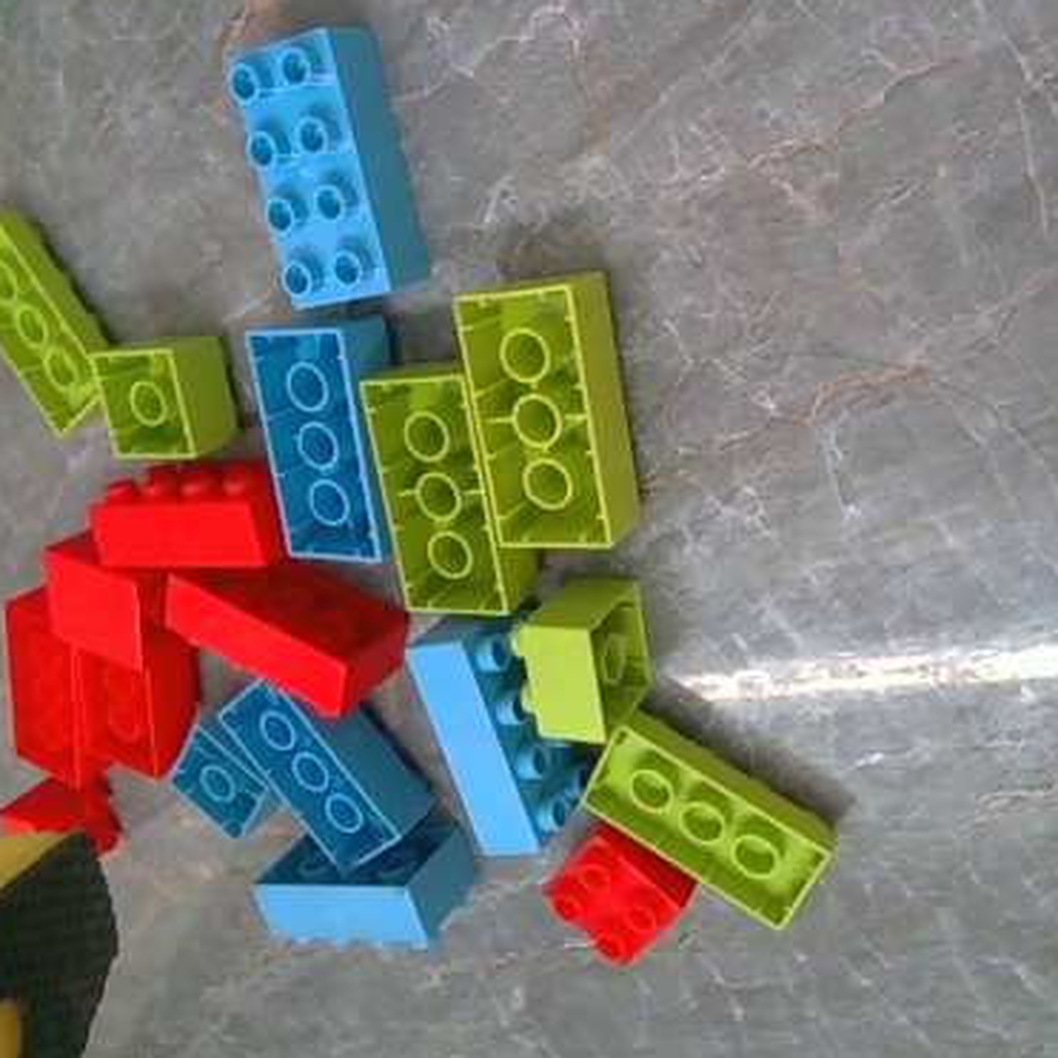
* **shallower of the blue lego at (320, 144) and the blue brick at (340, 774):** blue lego
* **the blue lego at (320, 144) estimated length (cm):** 6.4
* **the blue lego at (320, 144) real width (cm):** 3.9
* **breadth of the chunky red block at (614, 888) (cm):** 3.0
